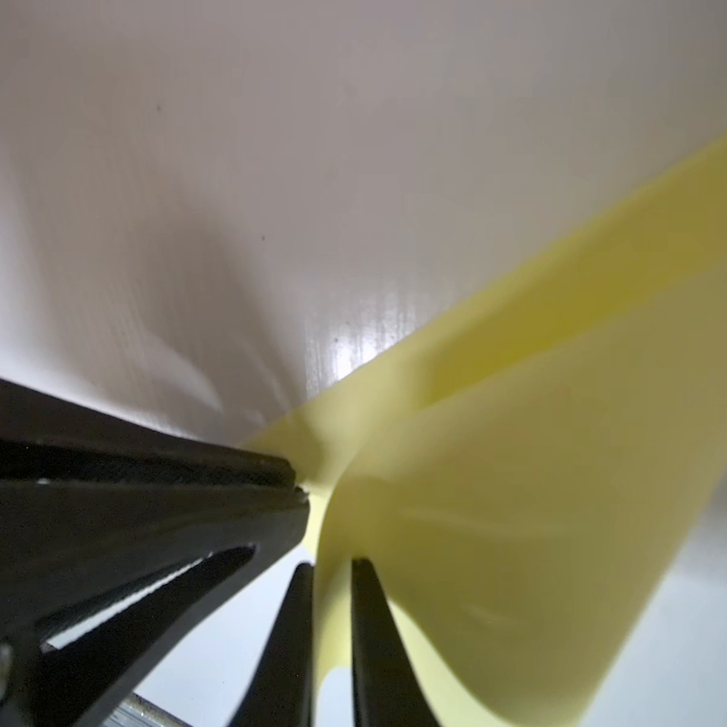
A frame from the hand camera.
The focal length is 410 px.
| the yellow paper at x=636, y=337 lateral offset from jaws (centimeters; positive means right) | 5.3 |
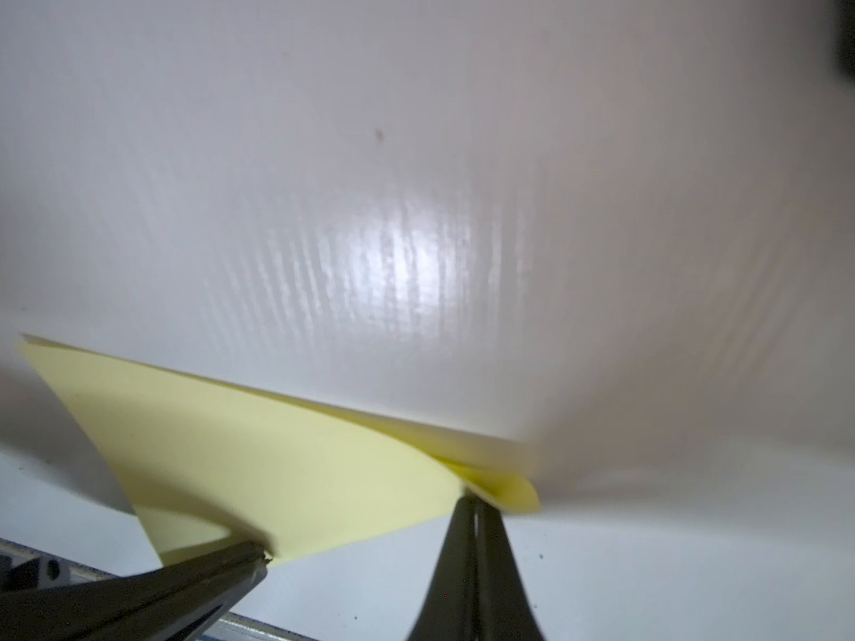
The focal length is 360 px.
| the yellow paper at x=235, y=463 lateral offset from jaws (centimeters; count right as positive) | -7.2 |
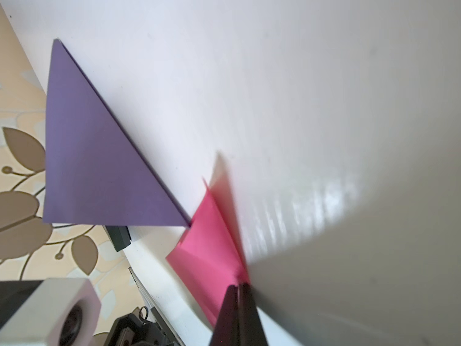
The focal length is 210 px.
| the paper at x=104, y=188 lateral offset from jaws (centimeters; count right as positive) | -8.9 |
